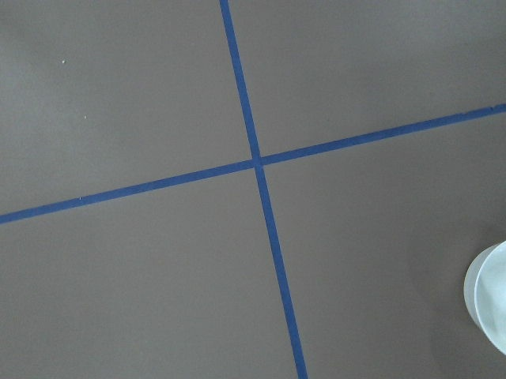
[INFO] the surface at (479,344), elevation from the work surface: 0.0 centimeters
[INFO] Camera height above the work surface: 40.4 centimeters
